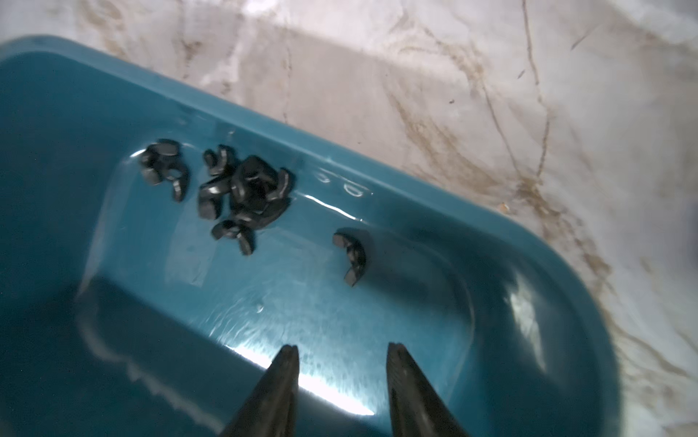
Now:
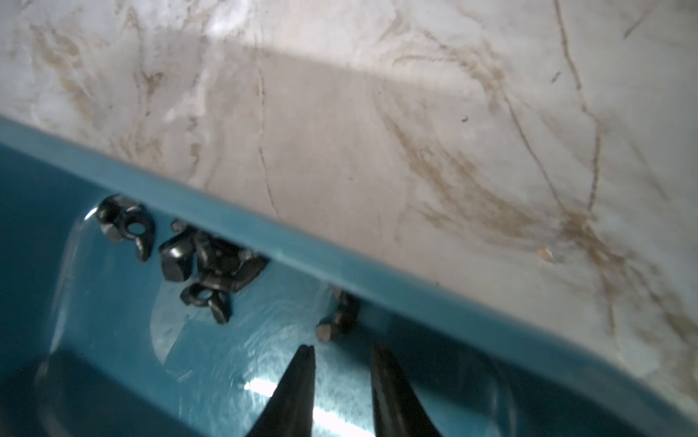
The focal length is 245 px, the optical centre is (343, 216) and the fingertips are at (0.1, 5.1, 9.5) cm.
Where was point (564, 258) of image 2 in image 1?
[517, 211]
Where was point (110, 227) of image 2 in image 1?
[150, 171]
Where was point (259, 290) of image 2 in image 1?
[279, 231]
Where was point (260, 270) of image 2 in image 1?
[282, 211]
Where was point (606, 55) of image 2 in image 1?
[558, 61]
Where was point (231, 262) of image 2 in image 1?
[260, 202]
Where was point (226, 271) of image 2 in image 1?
[255, 209]
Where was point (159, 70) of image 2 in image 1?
[198, 39]
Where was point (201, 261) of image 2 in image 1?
[237, 198]
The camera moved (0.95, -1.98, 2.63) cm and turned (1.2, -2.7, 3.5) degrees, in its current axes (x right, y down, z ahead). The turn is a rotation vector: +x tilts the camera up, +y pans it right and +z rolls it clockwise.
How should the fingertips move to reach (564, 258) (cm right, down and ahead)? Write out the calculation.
Match in image 1: (517, 211)
Lens distortion: small
With the camera's turn undone = (517, 211) rotated by (-1.2, 2.7, -3.5) degrees = (534, 205)
Parallax in y = 205 - 258 = -53 px
Pixels from centre = 205 - 216 = -11 px
Depth = (focal length · move down - pixels from centre · move ahead) / parallax = (245 · (-1.98) - (-11) · 2.63) / (-53) = (-485.1 - (-28.93)) / (-53) = -456.17 / (-53) = 8.6 cm
Right of the camera ≈ 7.8 cm
Down from the camera ≈ 1.3 cm
Offset = (right, down, depth) - fingertips = (7.8, 1.3, 8.6) - (0.1, 5.1, 9.5) = (7.7, -3.8, -0.9) cm
Would the fingertips close on that exact spot? no
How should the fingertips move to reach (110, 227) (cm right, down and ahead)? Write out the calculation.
Match in image 1: (150, 171)
Lens distortion: small
With the camera's turn undone = (150, 171) rotated by (-1.2, 2.7, -3.5) degrees = (166, 189)
Parallax in x = 166 - 110 = 56 px
Pixels from centre = 166 - 343 = -177 px
Depth = (focal length · move right - pixels from centre · move ahead) / parallax = (245 · 0.95 - (-177) · 2.63) / 56 = (232.75 - (-465.51)) / 56 = 698.26 / 56 = 12.5 cm
Right of the camera = (x - centre x) · depth / focal length = (110 - 343) · 12.5 / 245 = -11.9 cm
Down from the camera = (y - centre y) · depth / focal length = (227 - 216) · 12.5 / 245 = 0.6 cm
Offset = (right, down, depth) - fingertips = (-11.9, 0.6, 12.5) - (0.1, 5.1, 9.5) = (-12.0, -4.5, 3.0) cm
Would the fingertips close on that exact spot? no
